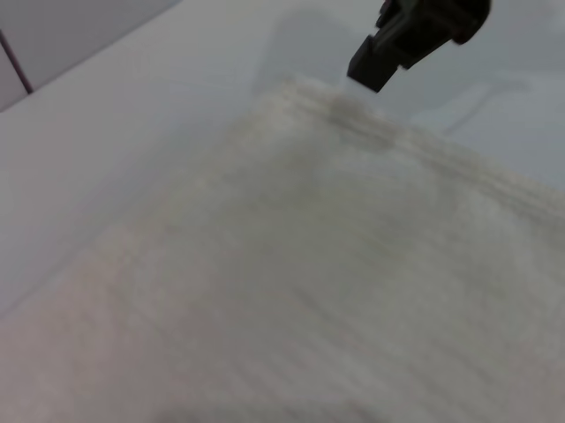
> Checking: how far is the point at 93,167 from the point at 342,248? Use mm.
Best guess: 142mm.
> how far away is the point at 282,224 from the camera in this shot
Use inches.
About 10in.
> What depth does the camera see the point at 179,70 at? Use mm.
About 336mm.
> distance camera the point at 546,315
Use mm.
208mm or so.
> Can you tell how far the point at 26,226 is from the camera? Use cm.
Roughly 26cm.
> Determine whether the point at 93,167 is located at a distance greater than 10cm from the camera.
yep
